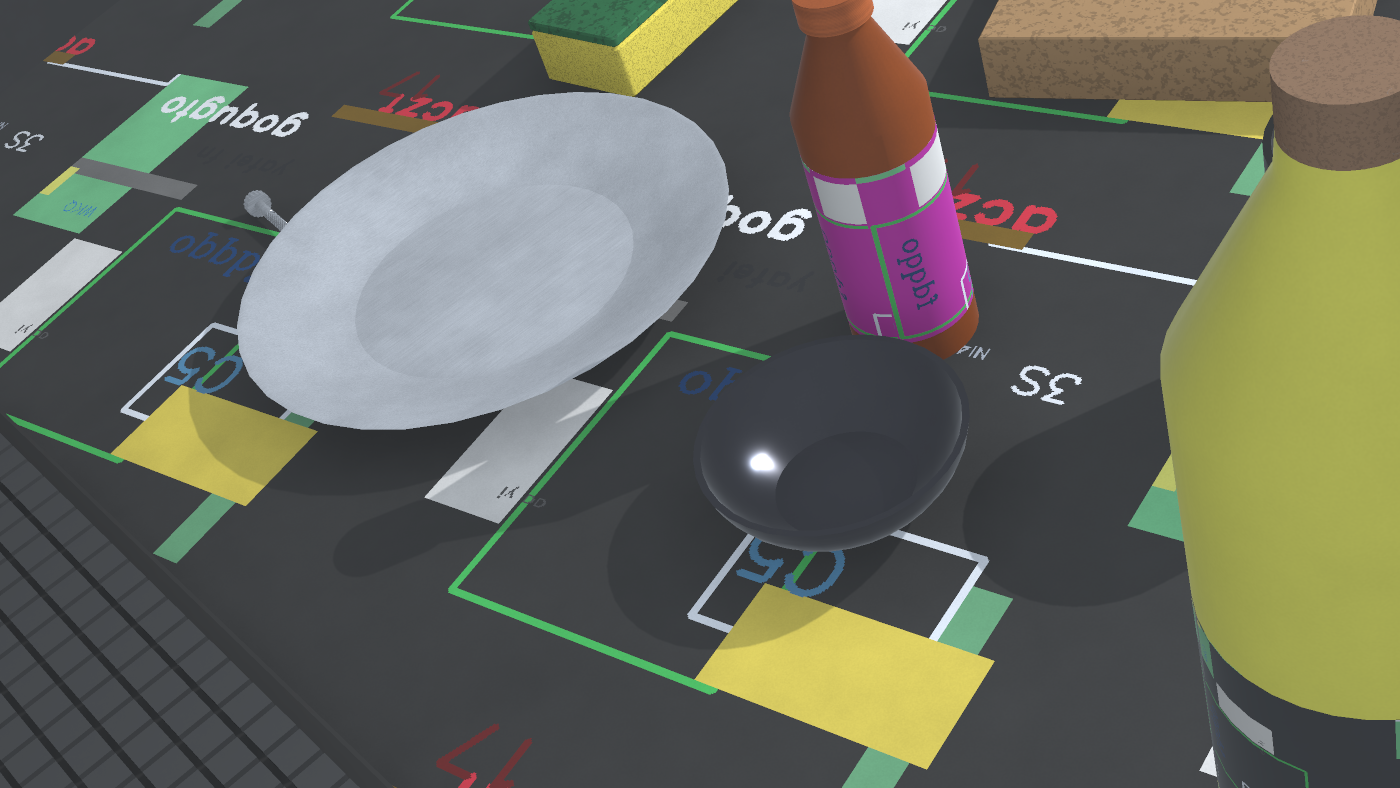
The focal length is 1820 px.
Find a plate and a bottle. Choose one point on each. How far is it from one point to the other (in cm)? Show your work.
Plate: pixel (482, 260), depth ~ 93.0 cm
Bottle: pixel (879, 181), depth ~ 72.3 cm
Offset across the image ~ 18.3 cm
Depth offset = 93.0 - 72.3 = 20.7 cm
Distance = sqrt(offset across the image**2 + depth offset**2) = sqrt(18.3**2 + 20.7**2) = 27.6 cm
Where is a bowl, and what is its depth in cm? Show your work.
Position in the image: (833, 442)
Edge pixels: (701, 488), (967, 399)
Size in pixels = sqrt((967 - 701)**2 + (488 - 399)**2) = 280 px
Physical size ~ 11.1 cm
Depth = focal length * physical size / size in pixels = 1820 * 11.1 / 280 = 72.2 cm
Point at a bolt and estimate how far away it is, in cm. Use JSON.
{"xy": [262, 208], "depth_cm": 101.4}
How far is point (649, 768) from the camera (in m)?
0.67
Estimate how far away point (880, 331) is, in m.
0.78
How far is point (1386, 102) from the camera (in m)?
0.34
